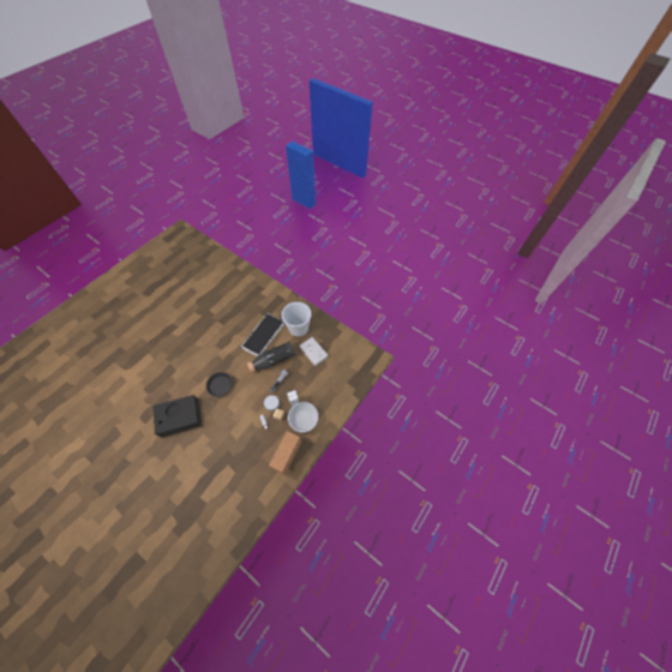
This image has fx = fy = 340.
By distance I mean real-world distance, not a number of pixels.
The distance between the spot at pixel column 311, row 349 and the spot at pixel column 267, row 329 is 0.163 m.
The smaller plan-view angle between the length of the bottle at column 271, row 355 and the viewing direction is 61 degrees.
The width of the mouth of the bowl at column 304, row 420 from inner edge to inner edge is 0.077 m.
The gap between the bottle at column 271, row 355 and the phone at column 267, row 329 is 0.015 m.
